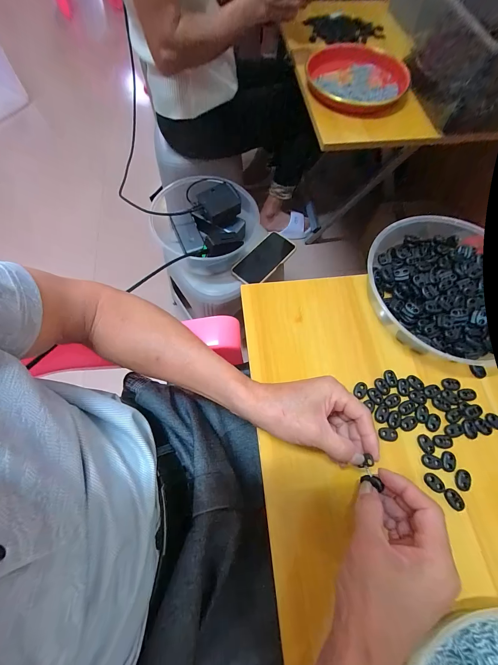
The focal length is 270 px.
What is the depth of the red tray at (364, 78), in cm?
63.4
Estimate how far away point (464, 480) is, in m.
0.30
